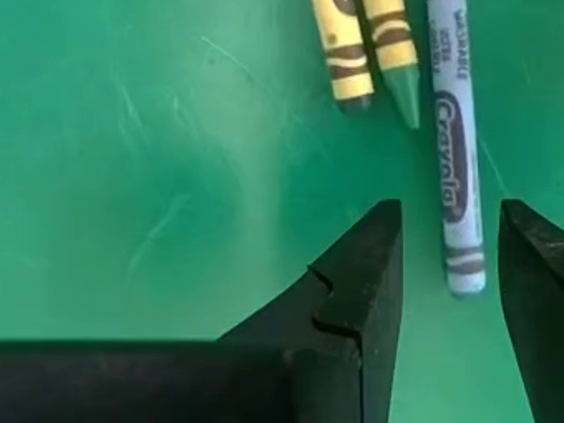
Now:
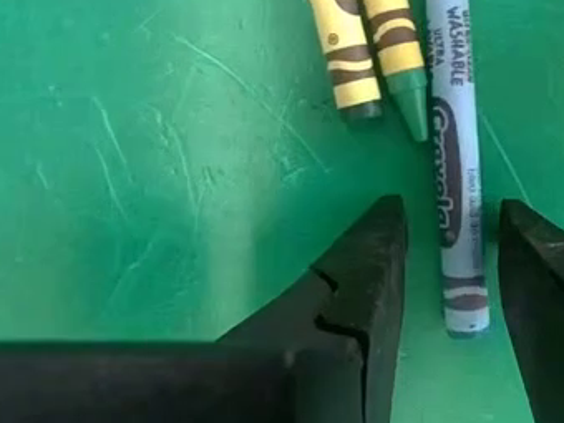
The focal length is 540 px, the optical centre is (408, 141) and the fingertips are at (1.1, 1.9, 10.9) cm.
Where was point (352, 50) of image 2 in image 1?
[349, 49]
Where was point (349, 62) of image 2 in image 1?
[345, 59]
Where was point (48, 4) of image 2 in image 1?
out of view
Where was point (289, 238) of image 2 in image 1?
[292, 210]
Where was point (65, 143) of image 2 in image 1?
[94, 123]
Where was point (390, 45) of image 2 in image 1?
[387, 44]
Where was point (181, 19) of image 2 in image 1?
[195, 13]
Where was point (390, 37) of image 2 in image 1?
[387, 36]
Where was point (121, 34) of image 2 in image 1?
[142, 26]
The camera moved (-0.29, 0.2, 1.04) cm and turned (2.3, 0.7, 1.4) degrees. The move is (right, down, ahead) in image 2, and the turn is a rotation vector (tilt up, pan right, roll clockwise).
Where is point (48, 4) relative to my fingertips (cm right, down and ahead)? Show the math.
In image 1: out of view, so can't triangulate
Estimated depth ≈ 9.6 cm
Right of the camera = (x - centre x) × depth / focal length = (48 - 408) × 9.6 / 540 = -6.4 cm
Down from the camera = (y - centre y) × depth / focal length = (4 - 141) × 9.6 / 540 = -2.4 cm
Offset = (right, down, depth) - fingertips = (-6.4, -2.4, 9.6) - (1.1, 1.9, 10.9) = (-7.5, -4.3, -1.3) cm
Would the fingertips close on that exact spot? no
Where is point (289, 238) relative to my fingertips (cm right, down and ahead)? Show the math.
In image 1: (292, 210)
Lens distortion: small
Corrected for the turn = (292, 210) rotated by (-2.3, -0.7, -1.4) degrees = (286, 235)
Parallax in x = 286 - 289 = -3 px, too small to triangulate
Estimated depth ≈ 10.3 cm
Right of the camera = (x - centre x) × depth / focal length = (289 - 408) × 10.3 / 540 = -2.3 cm
Down from the camera = (y - centre y) × depth / focal length = (238 - 141) × 10.3 / 540 = 1.9 cm
Offset = (right, down, depth) - fingertips = (-2.3, 1.9, 10.3) - (1.1, 1.9, 10.9) = (-3.4, 0.0, -0.6) cm
Would the fingertips close on that exact spot? maybe
